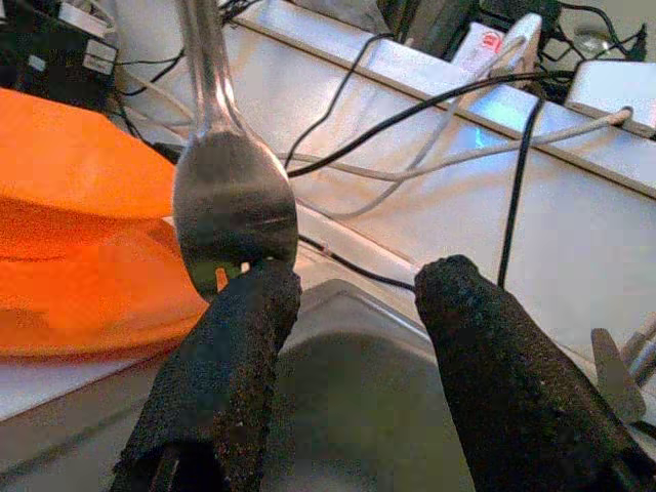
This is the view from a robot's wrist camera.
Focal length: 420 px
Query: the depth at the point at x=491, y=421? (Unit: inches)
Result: ~2.7 in.
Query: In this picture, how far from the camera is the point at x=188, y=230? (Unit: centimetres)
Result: ~12.9 cm.
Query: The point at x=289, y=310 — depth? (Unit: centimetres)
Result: ~9.4 cm.
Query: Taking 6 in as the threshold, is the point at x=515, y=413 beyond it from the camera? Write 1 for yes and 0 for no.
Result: 0
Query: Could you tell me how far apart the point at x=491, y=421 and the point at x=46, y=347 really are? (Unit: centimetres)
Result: ~16.7 cm.
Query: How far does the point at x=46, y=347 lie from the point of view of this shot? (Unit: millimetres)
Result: ~161 mm.
